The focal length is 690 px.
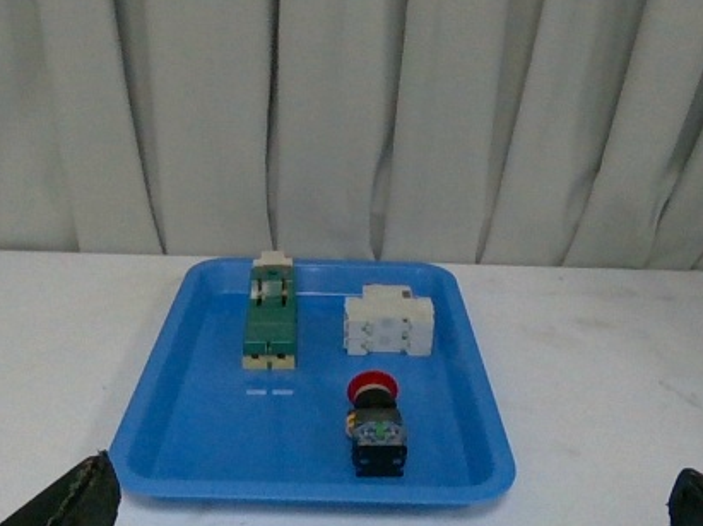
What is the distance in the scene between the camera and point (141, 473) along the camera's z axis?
0.429 meters

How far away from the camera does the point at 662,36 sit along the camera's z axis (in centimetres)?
62.4

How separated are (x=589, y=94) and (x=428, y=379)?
1.048 feet

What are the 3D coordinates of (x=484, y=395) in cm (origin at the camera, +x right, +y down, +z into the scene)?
(9.8, 9.8, 50.0)

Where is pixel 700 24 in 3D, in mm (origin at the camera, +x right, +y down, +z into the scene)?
(302, -205, 620)

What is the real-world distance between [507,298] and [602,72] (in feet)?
0.753

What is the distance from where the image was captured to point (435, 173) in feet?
2.292

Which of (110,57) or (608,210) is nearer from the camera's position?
(110,57)

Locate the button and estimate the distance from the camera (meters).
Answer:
(377,422), 0.458 meters

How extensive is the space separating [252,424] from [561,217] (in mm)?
411

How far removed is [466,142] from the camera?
0.682 meters

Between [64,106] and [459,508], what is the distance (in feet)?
1.697

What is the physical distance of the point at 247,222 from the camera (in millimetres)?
730

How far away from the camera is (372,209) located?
2.364ft

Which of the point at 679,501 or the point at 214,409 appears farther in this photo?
the point at 214,409

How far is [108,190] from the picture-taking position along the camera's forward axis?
70.7 cm

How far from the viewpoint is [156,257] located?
2.459ft

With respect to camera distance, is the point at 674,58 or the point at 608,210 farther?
the point at 608,210
